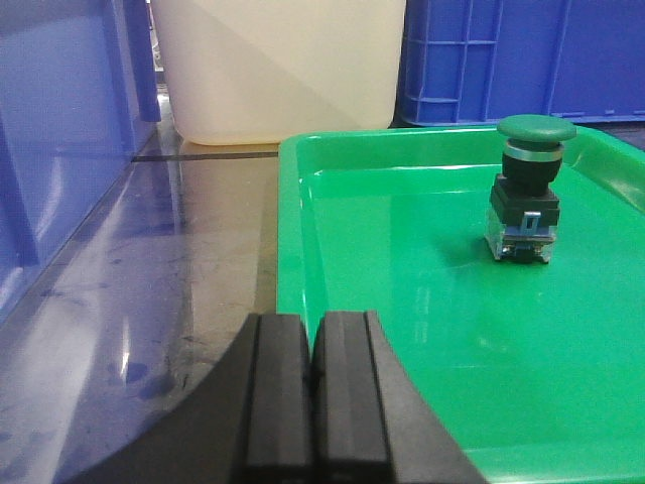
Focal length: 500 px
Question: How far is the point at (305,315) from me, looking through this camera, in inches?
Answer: About 8.0 in

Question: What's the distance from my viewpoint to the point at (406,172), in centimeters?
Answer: About 41.0 cm

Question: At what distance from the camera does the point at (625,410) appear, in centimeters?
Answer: About 18.9 cm

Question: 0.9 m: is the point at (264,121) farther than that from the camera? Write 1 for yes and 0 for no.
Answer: 0

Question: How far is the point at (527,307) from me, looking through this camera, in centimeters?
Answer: About 24.7 cm

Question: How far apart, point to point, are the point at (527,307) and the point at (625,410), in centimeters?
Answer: About 6.6 cm

